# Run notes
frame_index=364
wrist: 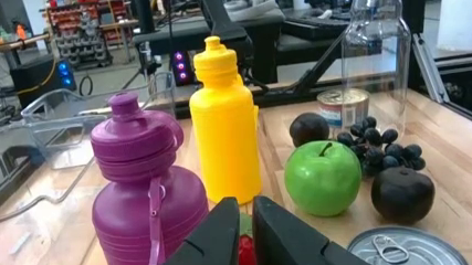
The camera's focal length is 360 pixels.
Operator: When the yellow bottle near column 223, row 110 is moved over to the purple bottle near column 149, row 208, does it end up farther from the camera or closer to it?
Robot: closer
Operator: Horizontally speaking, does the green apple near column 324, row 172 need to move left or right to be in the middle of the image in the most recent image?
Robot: left
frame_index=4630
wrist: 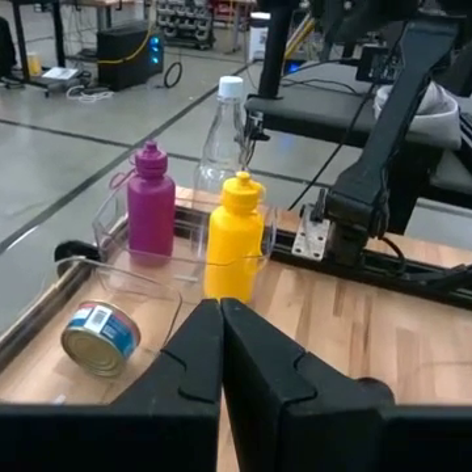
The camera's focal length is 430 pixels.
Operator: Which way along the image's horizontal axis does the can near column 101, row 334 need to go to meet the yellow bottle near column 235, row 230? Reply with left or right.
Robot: right
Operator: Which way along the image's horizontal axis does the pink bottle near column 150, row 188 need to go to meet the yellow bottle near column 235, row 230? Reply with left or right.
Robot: right
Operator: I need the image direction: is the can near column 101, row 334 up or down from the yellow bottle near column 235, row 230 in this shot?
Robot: down
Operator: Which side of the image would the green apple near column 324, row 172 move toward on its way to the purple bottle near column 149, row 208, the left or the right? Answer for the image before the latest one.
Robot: left
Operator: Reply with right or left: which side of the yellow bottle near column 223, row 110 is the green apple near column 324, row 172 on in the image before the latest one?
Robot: right
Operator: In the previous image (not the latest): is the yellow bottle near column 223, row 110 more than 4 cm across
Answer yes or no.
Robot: Yes
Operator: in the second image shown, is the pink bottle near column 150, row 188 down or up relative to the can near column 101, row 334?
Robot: up
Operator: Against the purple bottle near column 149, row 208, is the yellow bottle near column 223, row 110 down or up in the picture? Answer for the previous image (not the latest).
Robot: up
